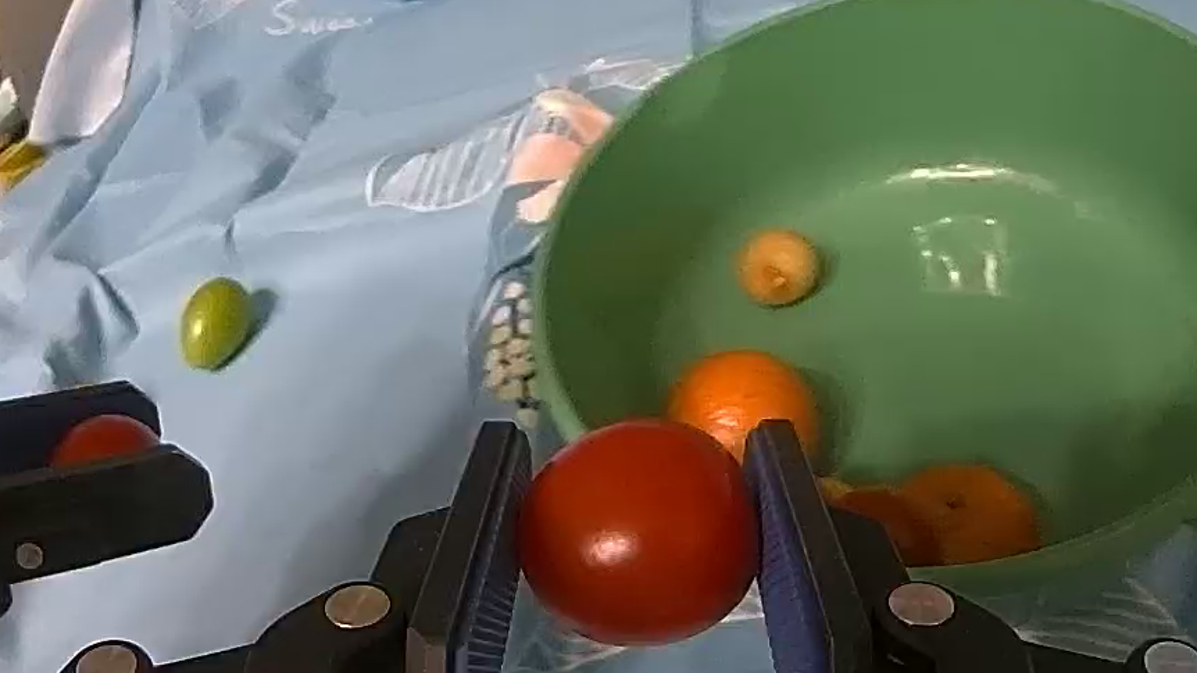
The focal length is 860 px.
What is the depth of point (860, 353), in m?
0.27
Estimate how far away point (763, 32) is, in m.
0.28
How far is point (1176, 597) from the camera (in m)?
0.17
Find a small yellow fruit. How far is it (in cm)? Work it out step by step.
Location: (779, 268)
Opposite edges: (735, 268), (822, 268)
Apparent size = 822 - 735 = 87 px
Actual size ≈ 2.9 cm
Distance from the camera = focal length * actual size / apparent size = 860 * 2.9 / 87 = 28.7 cm
